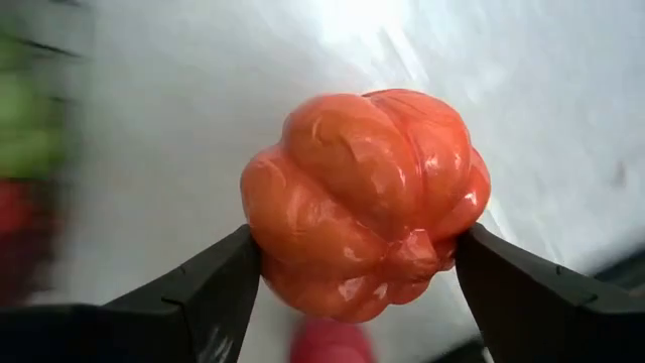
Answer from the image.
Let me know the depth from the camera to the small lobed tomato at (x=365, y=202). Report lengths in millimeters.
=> 82 millimeters
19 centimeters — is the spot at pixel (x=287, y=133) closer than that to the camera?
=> yep
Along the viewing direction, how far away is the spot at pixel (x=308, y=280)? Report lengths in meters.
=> 0.093 meters
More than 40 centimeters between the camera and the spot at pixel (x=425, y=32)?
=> nope
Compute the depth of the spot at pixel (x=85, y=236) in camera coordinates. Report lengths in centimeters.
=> 22.0 centimeters
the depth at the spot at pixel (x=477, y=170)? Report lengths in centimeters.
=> 9.6 centimeters
